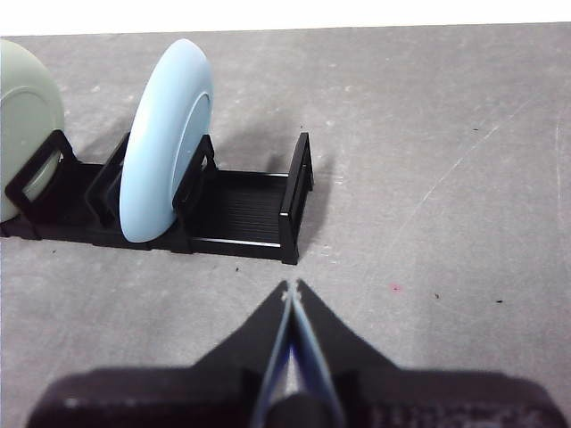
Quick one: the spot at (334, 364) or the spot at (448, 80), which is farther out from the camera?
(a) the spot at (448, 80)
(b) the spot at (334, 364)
(a) the spot at (448, 80)

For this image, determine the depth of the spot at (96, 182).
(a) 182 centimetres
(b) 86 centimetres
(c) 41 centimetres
(c) 41 centimetres

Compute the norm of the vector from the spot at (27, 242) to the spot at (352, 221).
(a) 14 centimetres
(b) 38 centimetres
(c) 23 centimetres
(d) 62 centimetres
(b) 38 centimetres

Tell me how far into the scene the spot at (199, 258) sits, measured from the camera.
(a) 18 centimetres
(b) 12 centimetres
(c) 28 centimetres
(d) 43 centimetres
(d) 43 centimetres

